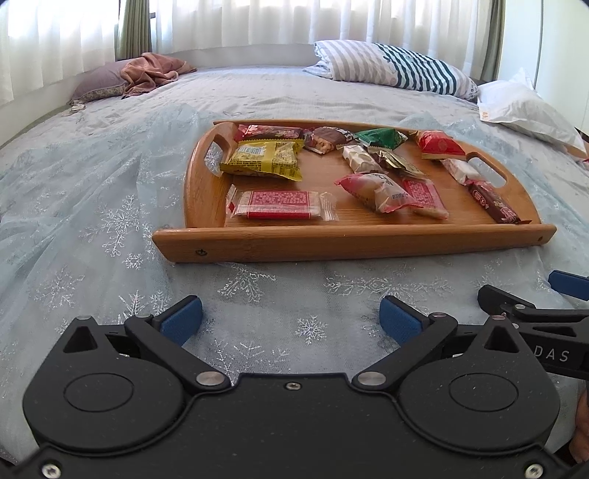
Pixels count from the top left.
### How far is the green packet at (381, 137) to the red cracker pack at (278, 203)? Measure in cm. Just the number.
19.4

### How far from the camera would you say the pink bun pack at (376, 190) is? Measure in cm. Just the number.
21.3

### distance camera the red cracker pack at (278, 203)
Measure in cm. Just the number.
21.5

### Please tell me the depth of the purple pillow at (103, 80) as seen from the camera. Measure in cm. Just the number.
83.0

